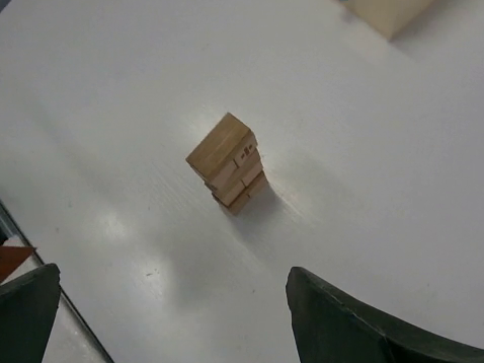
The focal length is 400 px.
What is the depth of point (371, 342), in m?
0.080
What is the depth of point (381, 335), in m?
0.082
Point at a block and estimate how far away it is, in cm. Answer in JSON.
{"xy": [231, 142], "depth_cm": 36.1}
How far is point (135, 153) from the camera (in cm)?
56.4
